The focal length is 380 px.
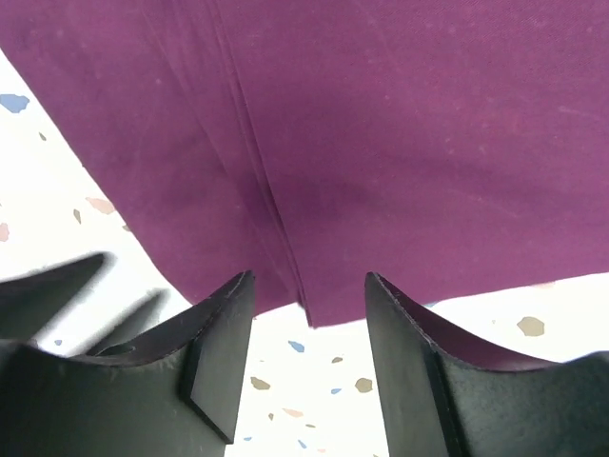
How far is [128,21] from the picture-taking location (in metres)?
0.154

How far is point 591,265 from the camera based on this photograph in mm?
212

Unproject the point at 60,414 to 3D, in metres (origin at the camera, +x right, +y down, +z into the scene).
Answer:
(-0.027, 0.019, 0.040)

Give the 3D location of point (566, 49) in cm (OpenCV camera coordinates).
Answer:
(10.6, -7.7, 15.4)

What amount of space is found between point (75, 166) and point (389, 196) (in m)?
0.188

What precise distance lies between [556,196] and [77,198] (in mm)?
279

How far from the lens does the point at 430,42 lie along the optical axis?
0.153m

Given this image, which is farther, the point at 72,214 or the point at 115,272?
the point at 115,272

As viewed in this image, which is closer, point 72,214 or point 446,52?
point 446,52

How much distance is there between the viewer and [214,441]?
3.50 inches

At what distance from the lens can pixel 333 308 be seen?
0.785ft

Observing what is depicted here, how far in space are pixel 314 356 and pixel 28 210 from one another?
22.5cm

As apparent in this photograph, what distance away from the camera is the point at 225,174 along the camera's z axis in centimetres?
19.4

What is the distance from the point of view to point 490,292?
0.230 metres

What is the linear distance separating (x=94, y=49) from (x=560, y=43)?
0.199m

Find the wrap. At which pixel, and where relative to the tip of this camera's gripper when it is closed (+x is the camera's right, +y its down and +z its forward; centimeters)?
[381, 143], offset (3.4, -6.1, 3.0)

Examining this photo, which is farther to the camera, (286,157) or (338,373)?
(338,373)

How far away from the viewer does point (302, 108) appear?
0.171 meters
